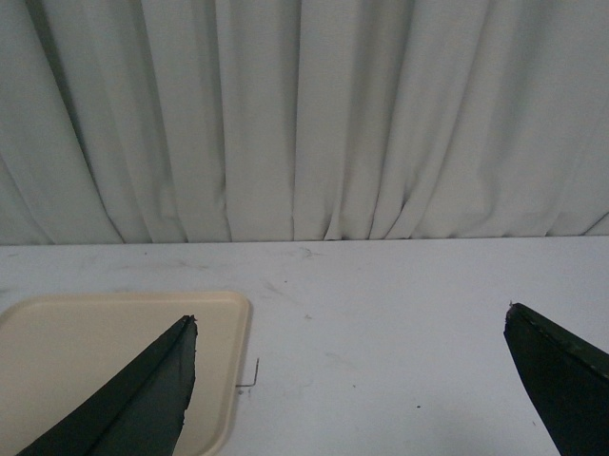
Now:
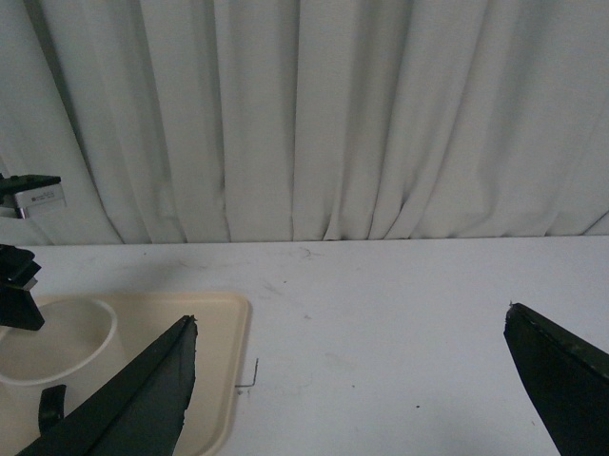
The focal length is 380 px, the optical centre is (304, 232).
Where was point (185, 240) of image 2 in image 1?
[185, 240]
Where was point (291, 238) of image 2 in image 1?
[292, 238]
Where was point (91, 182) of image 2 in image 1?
[92, 182]
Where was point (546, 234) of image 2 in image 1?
[547, 234]
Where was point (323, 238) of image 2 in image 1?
[323, 238]
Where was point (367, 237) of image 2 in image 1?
[368, 237]
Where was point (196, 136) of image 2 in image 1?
[197, 136]
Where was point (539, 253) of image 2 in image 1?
[539, 253]
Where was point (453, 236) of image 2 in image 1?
[454, 236]
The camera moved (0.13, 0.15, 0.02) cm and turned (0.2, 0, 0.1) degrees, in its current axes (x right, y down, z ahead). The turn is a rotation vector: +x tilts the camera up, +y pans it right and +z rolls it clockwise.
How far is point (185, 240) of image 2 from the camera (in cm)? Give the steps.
In image 1: (185, 240)
Lens distortion: small
With the camera's turn undone = (185, 240) rotated by (-0.2, 0, -0.1) degrees = (185, 242)
Parallax in y = 242 - 240 = 2 px, too small to triangulate
Estimated depth ≈ 61.6 cm
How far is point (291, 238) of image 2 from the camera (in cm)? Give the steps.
In image 1: (292, 238)
Lens distortion: small
With the camera's turn undone = (292, 238) rotated by (-0.2, 0, -0.1) degrees = (292, 239)
Parallax in x = 292 - 291 = 1 px, too small to triangulate
Estimated depth ≈ 62.1 cm
